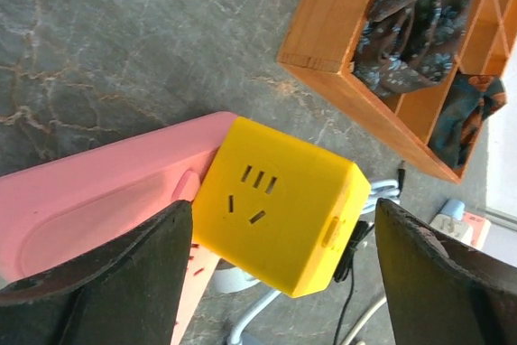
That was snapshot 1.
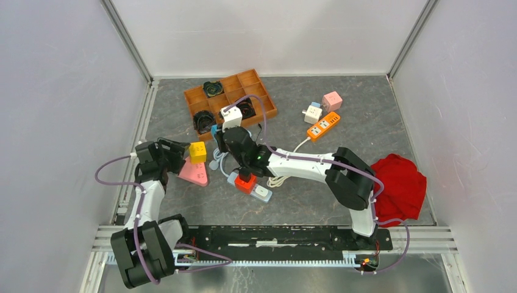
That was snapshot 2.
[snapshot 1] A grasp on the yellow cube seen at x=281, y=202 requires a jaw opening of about 2.7 inches.
